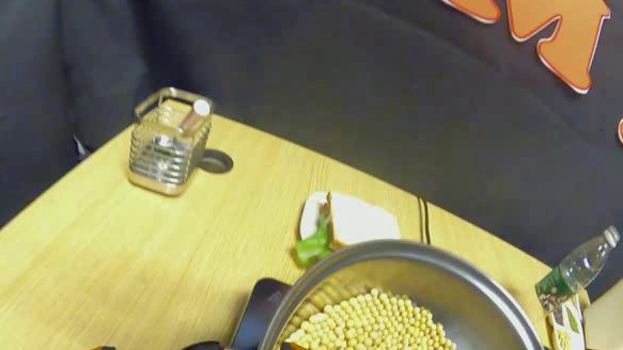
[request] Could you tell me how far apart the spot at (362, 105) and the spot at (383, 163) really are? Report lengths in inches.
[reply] 6in
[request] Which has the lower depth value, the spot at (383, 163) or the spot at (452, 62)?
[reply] the spot at (452, 62)
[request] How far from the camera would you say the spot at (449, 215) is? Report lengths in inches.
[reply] 28in
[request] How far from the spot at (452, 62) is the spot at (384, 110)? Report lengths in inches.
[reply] 7in
